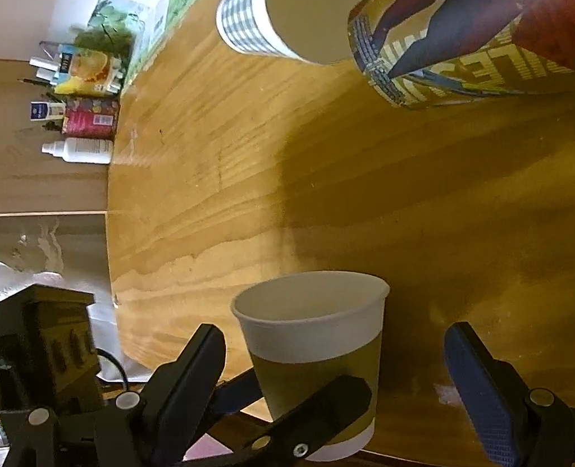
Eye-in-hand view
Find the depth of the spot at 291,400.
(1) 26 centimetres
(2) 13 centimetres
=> (2)
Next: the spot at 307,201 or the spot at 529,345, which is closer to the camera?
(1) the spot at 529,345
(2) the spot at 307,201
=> (1)
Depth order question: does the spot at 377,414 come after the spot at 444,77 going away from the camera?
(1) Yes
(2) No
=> (1)
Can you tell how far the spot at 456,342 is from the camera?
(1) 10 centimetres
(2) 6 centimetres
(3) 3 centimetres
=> (1)
